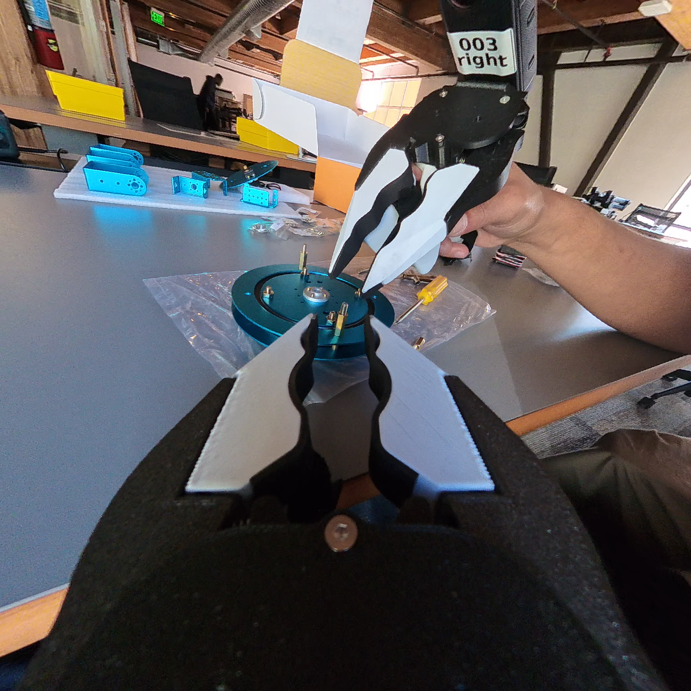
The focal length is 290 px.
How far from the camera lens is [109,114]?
1.125 m

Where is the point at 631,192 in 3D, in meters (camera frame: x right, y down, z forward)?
(4.443, -2.382, 4.499)

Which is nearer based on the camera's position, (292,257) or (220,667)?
(220,667)

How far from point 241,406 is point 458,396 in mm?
64

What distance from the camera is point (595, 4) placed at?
396.6 centimetres

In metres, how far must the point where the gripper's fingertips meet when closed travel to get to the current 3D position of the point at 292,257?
0.220

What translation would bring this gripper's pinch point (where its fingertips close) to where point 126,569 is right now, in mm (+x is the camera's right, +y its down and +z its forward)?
(-38, 53, -102)

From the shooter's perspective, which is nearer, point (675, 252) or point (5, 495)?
point (5, 495)

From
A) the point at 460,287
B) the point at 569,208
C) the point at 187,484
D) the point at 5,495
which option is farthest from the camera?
the point at 460,287

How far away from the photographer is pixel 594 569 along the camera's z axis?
1.99 inches

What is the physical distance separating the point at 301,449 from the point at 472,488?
4.0cm

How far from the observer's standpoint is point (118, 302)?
0.673ft

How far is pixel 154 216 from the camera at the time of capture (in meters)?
0.361

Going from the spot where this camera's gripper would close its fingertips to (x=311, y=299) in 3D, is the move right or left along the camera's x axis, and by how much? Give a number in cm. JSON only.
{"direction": "left", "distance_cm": 2.3}

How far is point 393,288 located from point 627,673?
0.304m

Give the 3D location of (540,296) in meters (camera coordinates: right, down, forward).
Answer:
(0.279, -0.070, 0.415)

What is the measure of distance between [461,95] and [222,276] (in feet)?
0.753

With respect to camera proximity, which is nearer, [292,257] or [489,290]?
[292,257]

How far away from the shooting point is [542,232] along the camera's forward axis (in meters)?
0.271

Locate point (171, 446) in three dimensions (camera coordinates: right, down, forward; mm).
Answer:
(-43, 25, 71)

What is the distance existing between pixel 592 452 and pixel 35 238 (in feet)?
2.004

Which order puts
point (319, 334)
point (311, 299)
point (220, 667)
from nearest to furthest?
point (220, 667)
point (319, 334)
point (311, 299)

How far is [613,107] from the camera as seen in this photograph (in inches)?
181.13

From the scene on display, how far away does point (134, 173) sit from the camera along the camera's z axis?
1.403ft

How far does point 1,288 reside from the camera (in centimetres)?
19.1

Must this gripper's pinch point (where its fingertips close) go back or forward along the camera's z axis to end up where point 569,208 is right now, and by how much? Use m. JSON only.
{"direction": "forward", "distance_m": 0.109}

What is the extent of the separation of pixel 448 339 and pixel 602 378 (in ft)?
0.462
